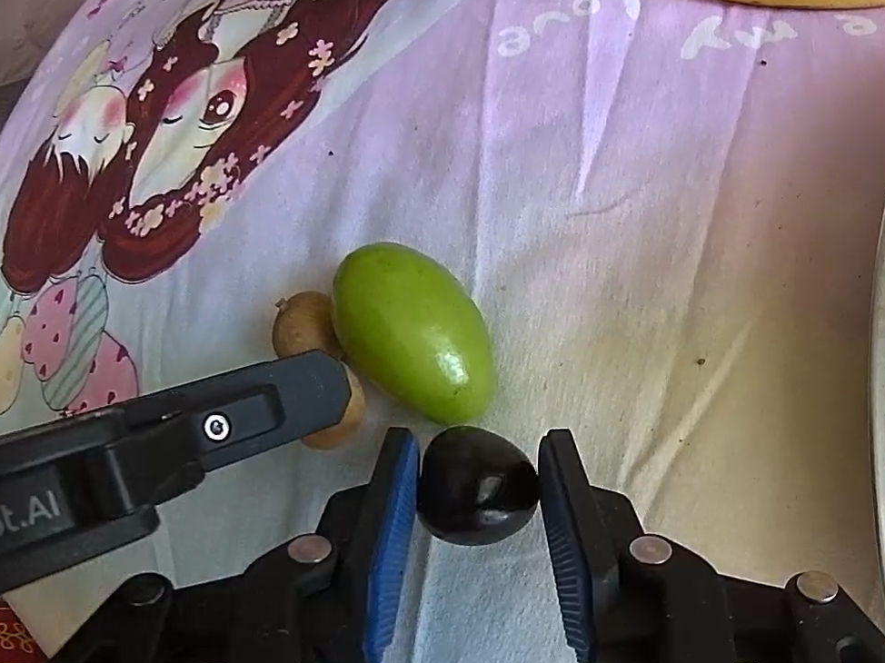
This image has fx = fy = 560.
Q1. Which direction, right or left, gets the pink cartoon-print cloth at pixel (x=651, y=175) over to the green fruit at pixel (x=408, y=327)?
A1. left

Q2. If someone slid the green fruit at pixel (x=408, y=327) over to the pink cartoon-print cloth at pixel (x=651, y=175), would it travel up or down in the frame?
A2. up

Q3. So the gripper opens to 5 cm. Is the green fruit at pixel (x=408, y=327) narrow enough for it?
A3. Yep.

